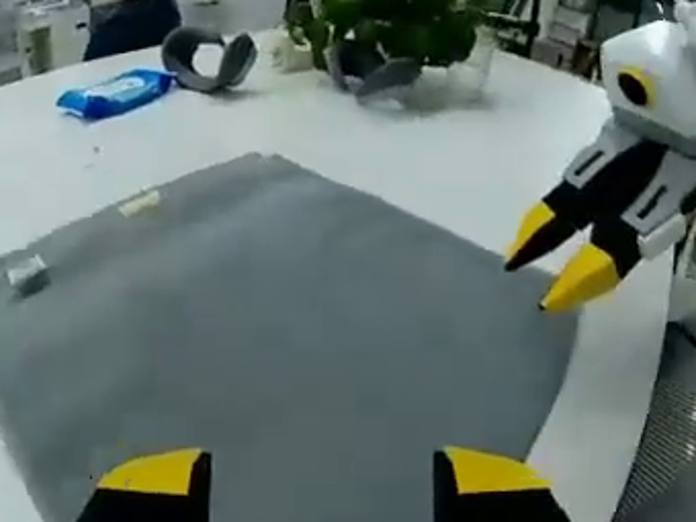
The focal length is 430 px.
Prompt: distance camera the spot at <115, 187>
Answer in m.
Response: 0.378

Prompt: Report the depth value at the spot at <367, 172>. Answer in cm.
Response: 45.3

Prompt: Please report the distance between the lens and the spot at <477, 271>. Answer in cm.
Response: 33.3

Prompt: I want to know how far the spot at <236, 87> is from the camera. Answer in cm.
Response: 67.3

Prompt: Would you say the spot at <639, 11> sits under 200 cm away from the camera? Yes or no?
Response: no

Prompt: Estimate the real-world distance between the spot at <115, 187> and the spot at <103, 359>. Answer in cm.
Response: 22.2

